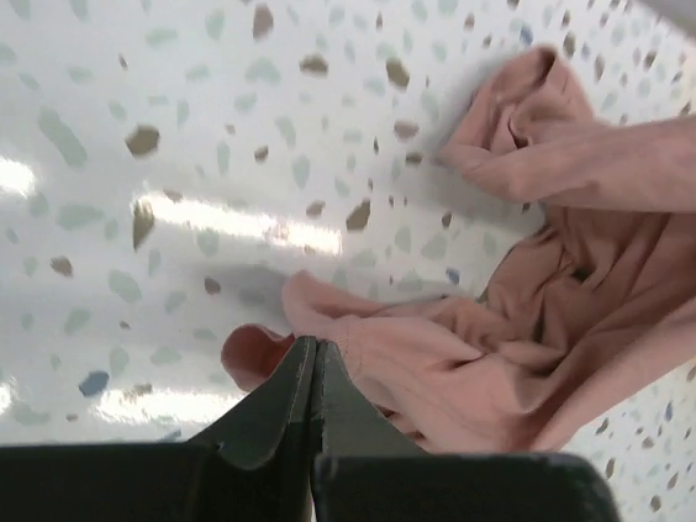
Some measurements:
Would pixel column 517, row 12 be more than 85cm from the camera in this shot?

No.

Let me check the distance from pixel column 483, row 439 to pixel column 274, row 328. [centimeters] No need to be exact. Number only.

16

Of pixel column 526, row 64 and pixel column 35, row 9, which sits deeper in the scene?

pixel column 526, row 64

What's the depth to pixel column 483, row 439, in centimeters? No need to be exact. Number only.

33

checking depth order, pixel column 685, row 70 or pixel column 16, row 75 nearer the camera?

pixel column 16, row 75

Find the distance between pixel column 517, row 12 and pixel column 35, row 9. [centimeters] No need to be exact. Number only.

33

